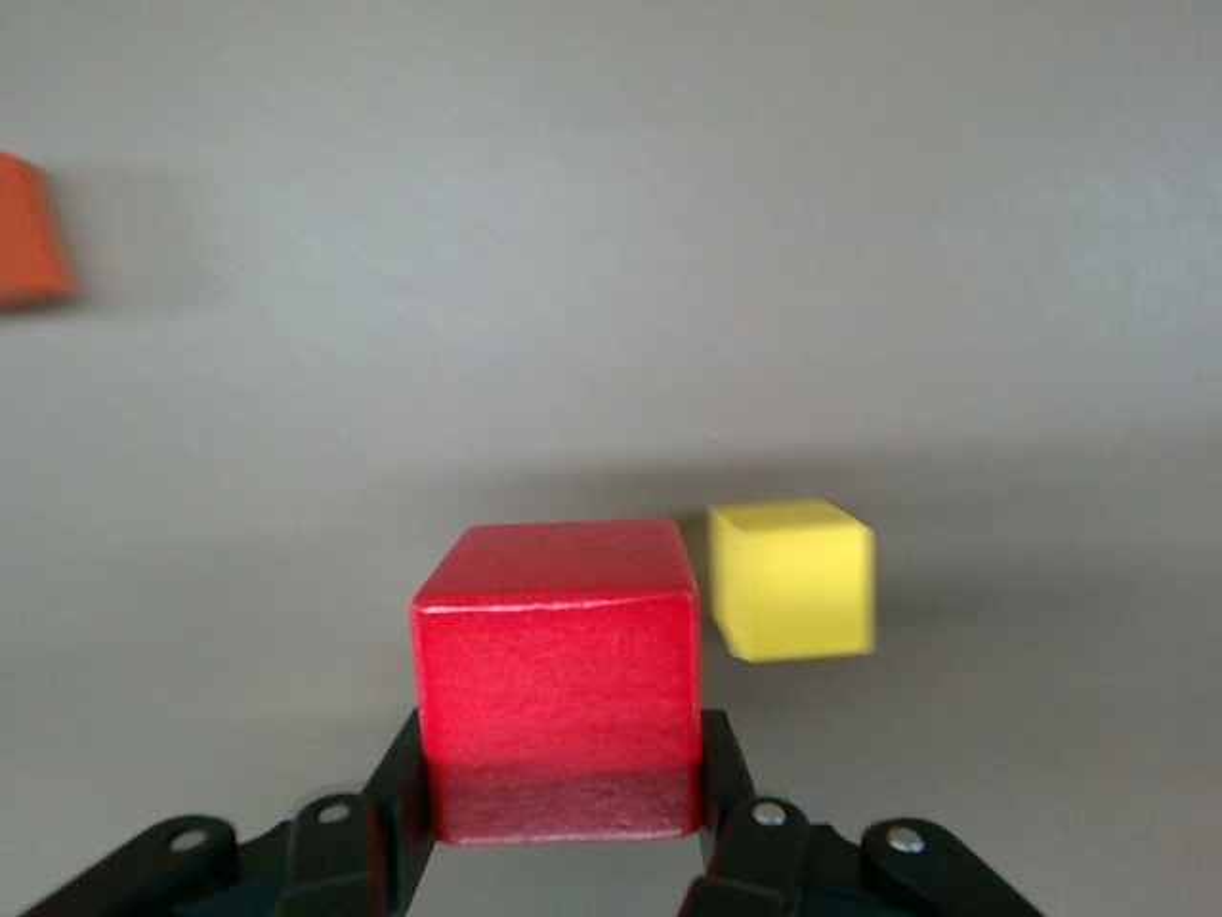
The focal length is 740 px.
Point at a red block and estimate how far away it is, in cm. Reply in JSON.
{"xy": [554, 660], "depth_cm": 12.7}
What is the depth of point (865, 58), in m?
0.282
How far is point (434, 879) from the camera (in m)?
0.320
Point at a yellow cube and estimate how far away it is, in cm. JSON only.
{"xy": [795, 575], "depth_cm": 24.8}
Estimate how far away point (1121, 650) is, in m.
0.325
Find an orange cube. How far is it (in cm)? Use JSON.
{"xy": [31, 230], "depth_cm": 26.3}
